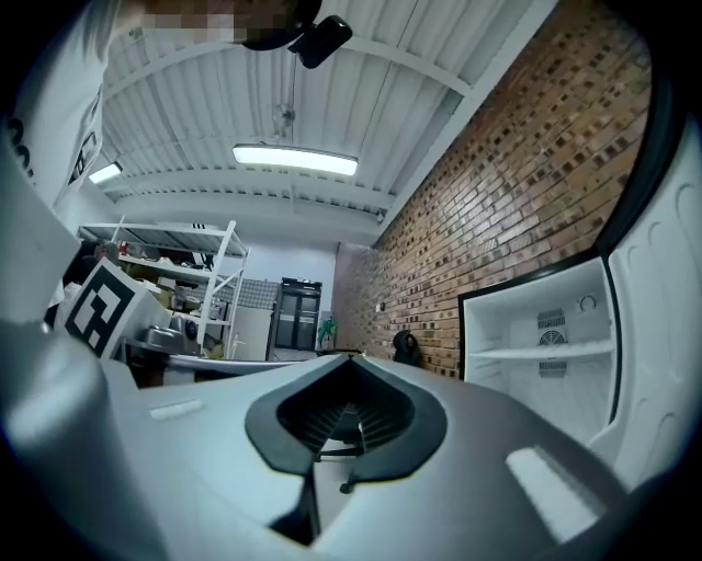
1. Where along the depth axis is the spot at pixel x=419, y=169, counting from the camera?
137 cm
2. Distance from the spot at pixel x=352, y=236 to the spot at pixel x=407, y=207?
102 cm
3. For the spot at pixel x=405, y=133 and the spot at pixel x=252, y=209, which is farther from the camera?
the spot at pixel x=252, y=209
4. what is distance between the spot at pixel x=252, y=209 and the spot at pixel x=419, y=169
217 cm
5. Depth to the spot at pixel x=327, y=311, please.
498 cm
6. What's the distance from my viewpoint to the spot at pixel x=214, y=330?
225 cm
